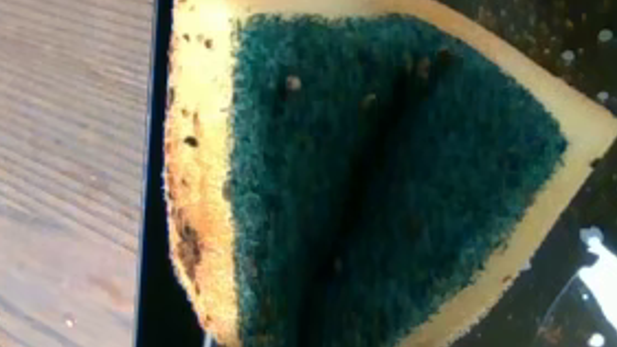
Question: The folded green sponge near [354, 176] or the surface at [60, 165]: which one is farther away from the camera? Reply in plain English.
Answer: It's the surface at [60, 165].

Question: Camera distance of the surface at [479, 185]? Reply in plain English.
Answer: About 7.5 centimetres from the camera.

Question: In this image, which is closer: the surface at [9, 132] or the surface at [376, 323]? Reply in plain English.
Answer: The surface at [376, 323] is closer to the camera.

